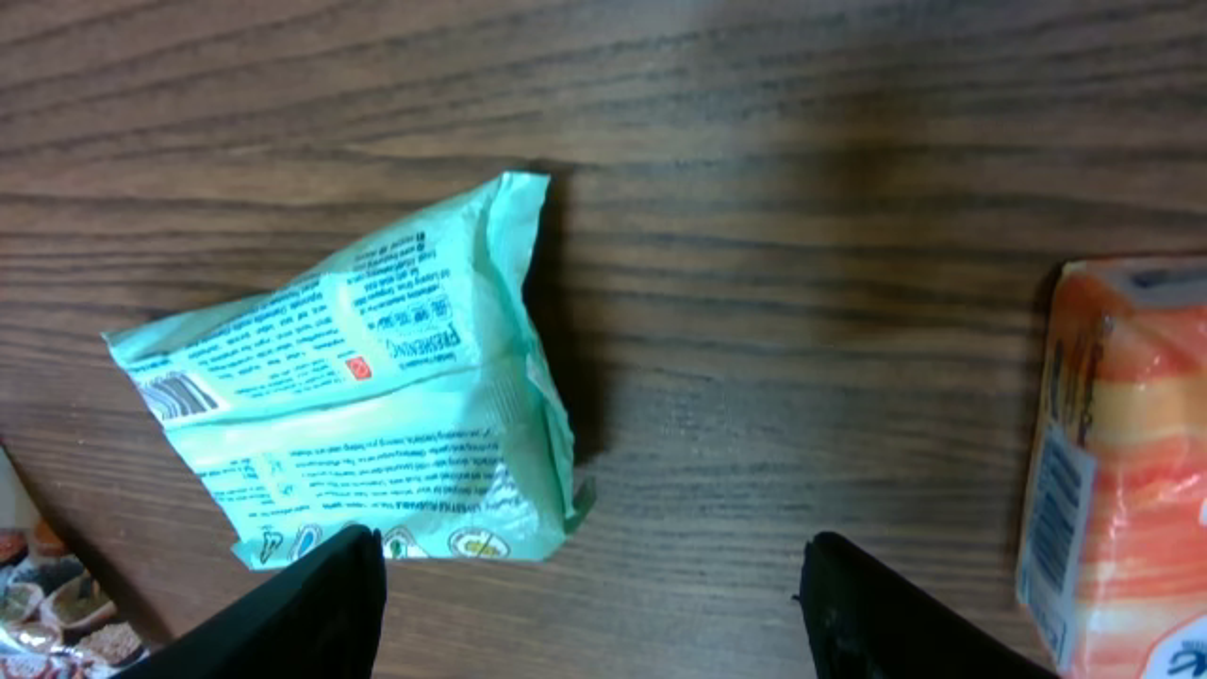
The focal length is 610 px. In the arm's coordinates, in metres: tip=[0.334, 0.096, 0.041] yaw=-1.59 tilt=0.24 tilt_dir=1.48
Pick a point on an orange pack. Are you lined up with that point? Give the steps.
Orange pack: at (1113, 557)
Spot straight below the gripper: (649, 409)
Offset right in the image ~ 0.081 m
Offset up in the image ~ -0.001 m
Image right, in the arm's axes = (cos(yaw), sin(yaw)) = (cos(-1.59), sin(-1.59)) = (-0.019, -1.000)
Image up, in the arm's axes = (-sin(yaw), cos(yaw)) = (1.000, -0.019)
Move = offset right * image right + offset up * image up = 0.081 * (-0.019, -1.000) + (-0.001) * (1.000, -0.019) = (-0.003, -0.081) m
Target = tip + move = (0.334, 0.096) + (-0.003, -0.081) = (0.331, 0.015) m
Distance to move = sqrt((-0.003)**2 + (-0.081)**2) = 0.081 m
Lined up (within 0.02 m)? 0.081 >= 0.02, so no
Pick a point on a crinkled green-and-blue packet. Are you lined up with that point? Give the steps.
Crinkled green-and-blue packet: at (349, 395)
Spot straight below the gripper: (649, 409)
Offset right in the image ~ -0.059 m
Offset up in the image ~ 0.008 m
Image right, in the arm's axes = (cos(yaw), sin(yaw)) = (cos(-1.59), sin(-1.59)) = (-0.019, -1.000)
Image up, in the arm's axes = (-sin(yaw), cos(yaw)) = (1.000, -0.019)
Move = offset right * image right + offset up * image up = -0.059 * (-0.019, -1.000) + 0.008 * (1.000, -0.019) = (0.009, 0.059) m
Target = tip + move = (0.334, 0.096) + (0.009, 0.059) = (0.343, 0.155) m
Distance to move = sqrt(0.009**2 + 0.059**2) = 0.060 m
Lined up (within 0.02 m)? 0.060 >= 0.02, so no
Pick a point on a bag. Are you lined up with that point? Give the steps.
Bag: at (65, 632)
Spot straight below the gripper: (649, 409)
Offset right in the image ~ -0.194 m
Offset up in the image ~ -0.107 m
Image right, in the arm's axes = (cos(yaw), sin(yaw)) = (cos(-1.59), sin(-1.59)) = (-0.019, -1.000)
Image up, in the arm's axes = (-sin(yaw), cos(yaw)) = (1.000, -0.019)
Move = offset right * image right + offset up * image up = -0.194 * (-0.019, -1.000) + (-0.107) * (1.000, -0.019) = (-0.103, 0.196) m
Target = tip + move = (0.334, 0.096) + (-0.103, 0.196) = (0.231, 0.292) m
Distance to move = sqrt((-0.103)**2 + 0.196**2) = 0.221 m
Lined up (within 0.02 m)? 0.221 >= 0.02, so no
